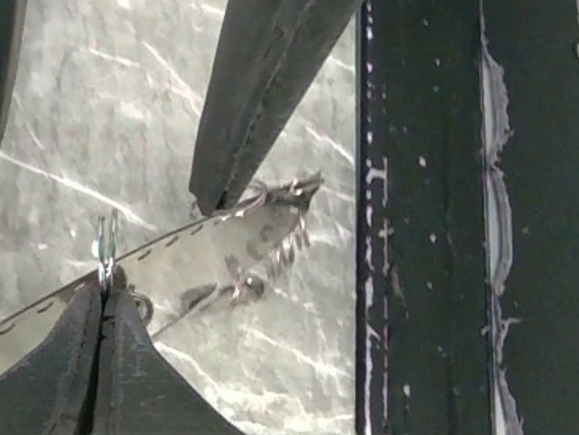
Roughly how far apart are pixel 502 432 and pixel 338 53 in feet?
0.69

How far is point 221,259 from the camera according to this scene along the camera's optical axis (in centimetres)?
35.2

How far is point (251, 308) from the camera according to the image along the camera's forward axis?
0.35 metres

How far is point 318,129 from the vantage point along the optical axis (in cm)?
38.2

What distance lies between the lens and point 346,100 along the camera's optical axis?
38.8 centimetres

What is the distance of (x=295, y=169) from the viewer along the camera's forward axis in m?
0.37

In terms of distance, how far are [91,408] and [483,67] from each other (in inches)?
14.07

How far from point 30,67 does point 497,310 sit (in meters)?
0.28

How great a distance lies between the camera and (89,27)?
375 mm

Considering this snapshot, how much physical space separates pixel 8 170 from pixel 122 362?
0.938 ft

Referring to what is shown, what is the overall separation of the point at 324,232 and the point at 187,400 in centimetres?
28.6

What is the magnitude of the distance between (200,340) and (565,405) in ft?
0.58

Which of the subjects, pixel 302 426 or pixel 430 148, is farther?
pixel 430 148

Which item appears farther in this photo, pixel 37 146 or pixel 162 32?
pixel 162 32

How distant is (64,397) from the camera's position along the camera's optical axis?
82mm

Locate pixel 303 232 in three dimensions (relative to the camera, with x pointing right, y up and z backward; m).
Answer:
(0.006, -0.008, -0.366)

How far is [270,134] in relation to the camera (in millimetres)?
95

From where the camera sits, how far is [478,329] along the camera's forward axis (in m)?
0.37

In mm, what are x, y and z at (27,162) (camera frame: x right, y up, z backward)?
(-140, 30, -351)

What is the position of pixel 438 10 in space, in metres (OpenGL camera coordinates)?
(0.080, 0.115, -0.406)

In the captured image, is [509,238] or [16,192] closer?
[16,192]
